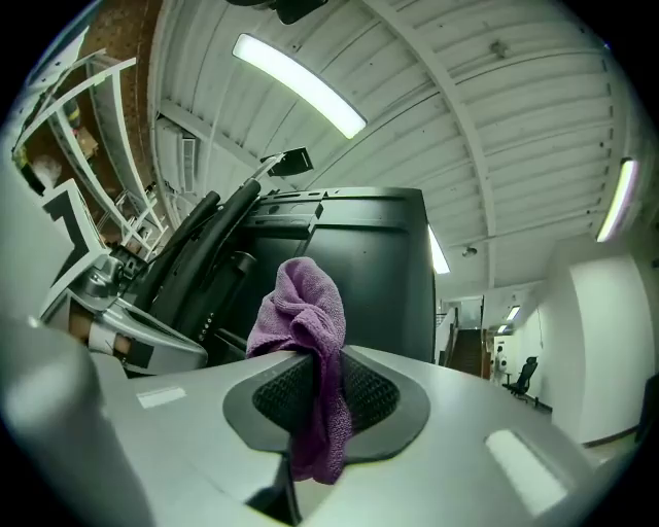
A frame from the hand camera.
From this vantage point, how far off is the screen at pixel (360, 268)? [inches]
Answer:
Along the camera's viewing axis, the screen at pixel (360, 268) is 12.0 in out.
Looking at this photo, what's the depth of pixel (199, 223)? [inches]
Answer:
The distance between the lens and pixel (199, 223) is 16.4 in.
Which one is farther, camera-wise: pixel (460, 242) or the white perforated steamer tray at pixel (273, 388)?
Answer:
I don't see any white perforated steamer tray in this image.
